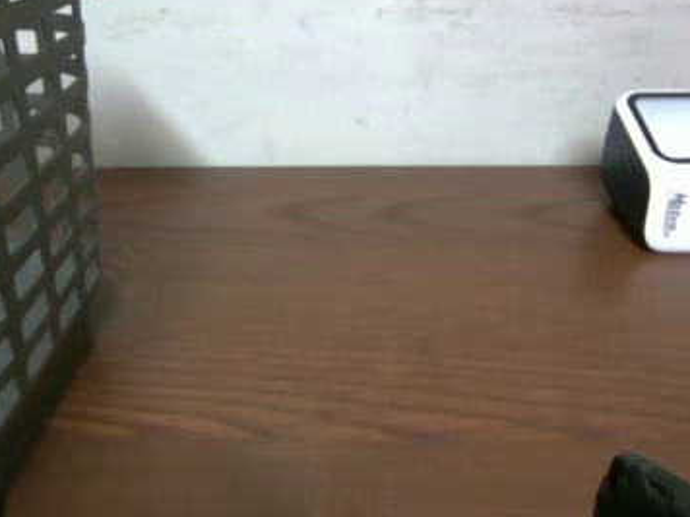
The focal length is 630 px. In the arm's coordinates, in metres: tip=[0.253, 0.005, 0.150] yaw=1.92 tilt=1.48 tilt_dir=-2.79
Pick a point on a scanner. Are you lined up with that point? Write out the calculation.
Scanner: at (687, 171)
Going straight down, the gripper lands: below the picture
Error right in the picture: about 0.269 m
Error up in the picture: about 0.342 m
Picture right, in the arm's axes = (cos(yaw), sin(yaw)) = (cos(1.92), sin(1.92)) = (-0.342, 0.940)
Picture up, in the arm's axes = (-sin(yaw), cos(yaw)) = (-0.940, -0.342)
Move = error right * picture right + error up * picture up = 0.269 * (-0.342, 0.940) + 0.342 * (-0.940, -0.342) = (-0.413, 0.136) m
Goal = tip + move = (0.253, 0.005) + (-0.413, 0.136) = (-0.160, 0.141) m
Length of the move = sqrt((-0.413)^2 + 0.136^2) = 0.435 m
Lined up (within 0.02 m)? 0.435 >= 0.02, so no
